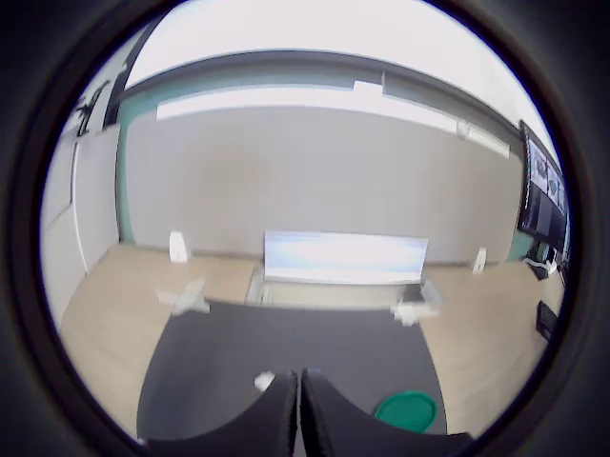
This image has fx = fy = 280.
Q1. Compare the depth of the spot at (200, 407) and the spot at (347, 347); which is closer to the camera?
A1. the spot at (200, 407)

